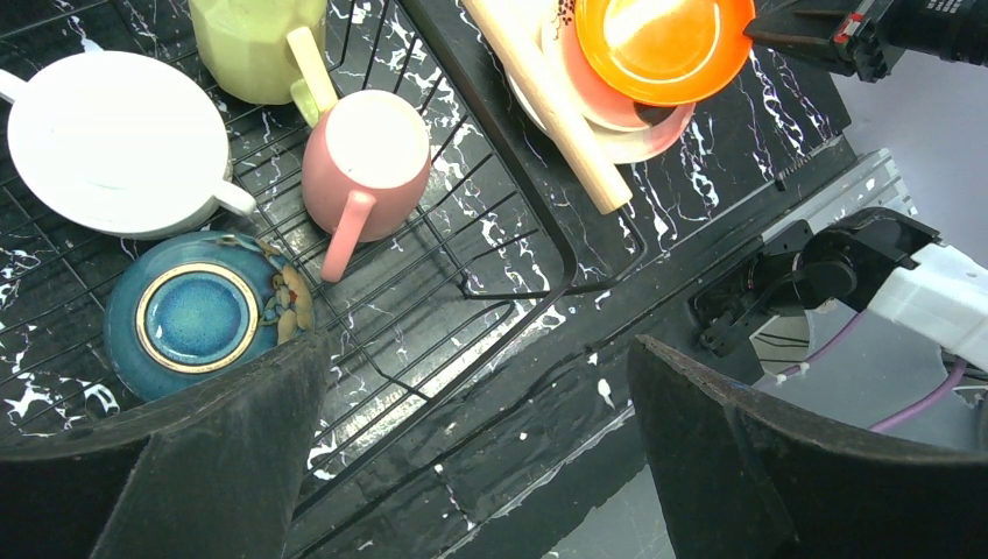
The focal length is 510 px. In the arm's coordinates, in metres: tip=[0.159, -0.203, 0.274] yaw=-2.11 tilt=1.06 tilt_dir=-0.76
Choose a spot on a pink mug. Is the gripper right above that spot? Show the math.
Pink mug: at (365, 162)
Spot straight below the gripper: (357, 349)
Error right in the image ≈ -0.017 m
Error up in the image ≈ 0.102 m
Image right, in the arm's axes = (cos(yaw), sin(yaw)) = (cos(-2.11), sin(-2.11)) = (-0.513, -0.858)
Image up, in the arm's axes = (-sin(yaw), cos(yaw)) = (0.858, -0.513)
Move = error right · image right + error up · image up = -0.017 · (-0.513, -0.858) + 0.102 · (0.858, -0.513) = (0.096, -0.038) m
New position = tip + move = (0.159, -0.203) + (0.096, -0.038) = (0.255, -0.241) m
Length of the move = √(0.096² + (-0.038)²) = 0.103 m
Lined up (within 0.02 m)? 0.103 ≥ 0.02, so no
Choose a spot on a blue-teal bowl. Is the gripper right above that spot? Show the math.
Blue-teal bowl: at (211, 299)
Spot straight below the gripper: (357, 349)
Error right in the image ≈ -0.093 m
Error up in the image ≈ 0.026 m
Image right, in the arm's axes = (cos(yaw), sin(yaw)) = (cos(-2.11), sin(-2.11)) = (-0.513, -0.858)
Image up, in the arm's axes = (-sin(yaw), cos(yaw)) = (0.858, -0.513)
Move = error right · image right + error up · image up = -0.093 · (-0.513, -0.858) + 0.026 · (0.858, -0.513) = (0.070, 0.066) m
New position = tip + move = (0.159, -0.203) + (0.070, 0.066) = (0.229, -0.137) m
Length of the move = √(0.070² + 0.066²) = 0.096 m
Lined up (within 0.02 m)? 0.096 ≥ 0.02, so no
